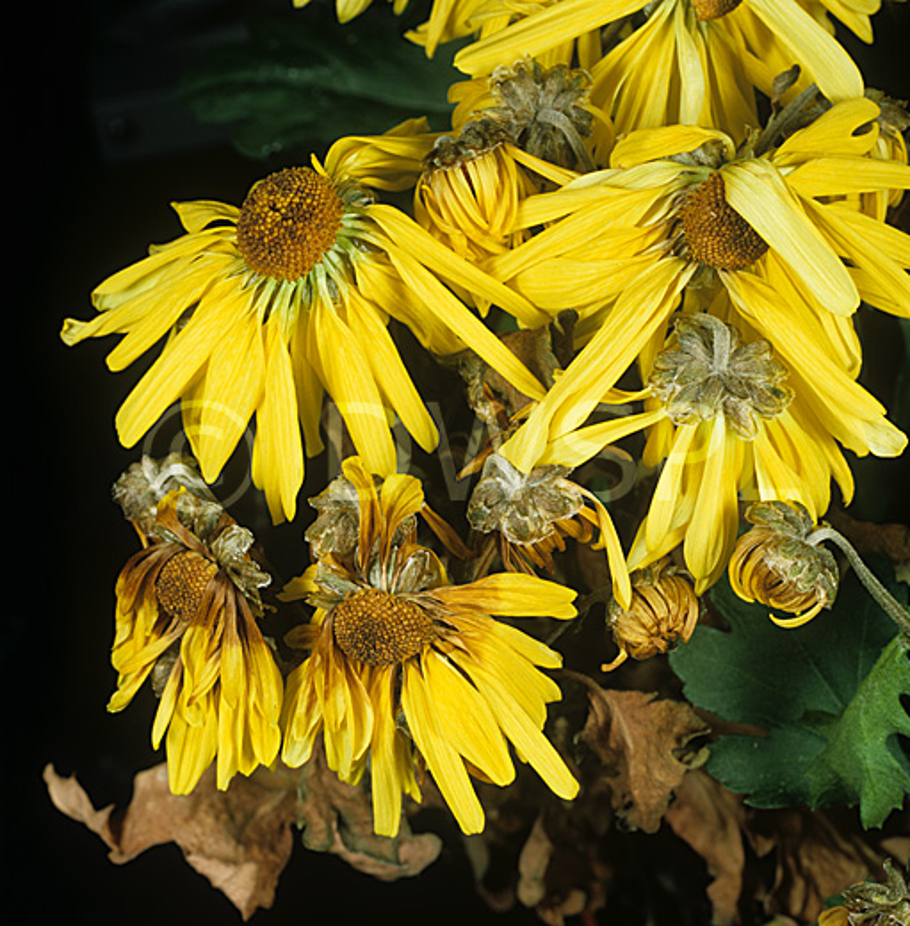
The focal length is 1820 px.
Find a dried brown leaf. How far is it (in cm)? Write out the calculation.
Location: (248, 827)
Edge pixels: (56, 805), (440, 844)
Span in pixels = √((440 - 56)² + (844 - 805)²) = 386 px
Physical span ≈ 6.0 cm
Depth = focal length × physical span / span in pixels = 1820 × 6.0 / 386 = 28.3 cm
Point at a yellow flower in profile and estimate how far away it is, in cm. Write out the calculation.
Location: (294, 321)
Edge pixels: (66, 342), (490, 278)
Span in pixels = √((490 - 66)² + (342 - 278)²) = 429 px
Physical span ≈ 5.6 cm
Depth = focal length × physical span / span in pixels = 1820 × 5.6 / 429 = 23.8 cm
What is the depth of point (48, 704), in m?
0.343
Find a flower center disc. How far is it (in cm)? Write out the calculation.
Location: (289, 223)
Edge pixels: (255, 269), (321, 175)
Span in pixels = √((321 - 255)² + (269 - 175)²) = 115 px
Physical span ≈ 1.5 cm
Depth = focal length × physical span / span in pixels = 1820 × 1.5 / 115 = 23.7 cm
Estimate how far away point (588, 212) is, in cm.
22.1
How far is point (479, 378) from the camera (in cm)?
23.4
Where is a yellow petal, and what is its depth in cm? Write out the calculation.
Location: (278, 430)
Edge pixels: (275, 316), (280, 520)
Span in pixels = √((280 - 275)² + (520 - 316)²) = 204 px
Physical span ≈ 2.6 cm
Depth = focal length × physical span / span in pixels = 1820 × 2.6 / 204 = 23.2 cm
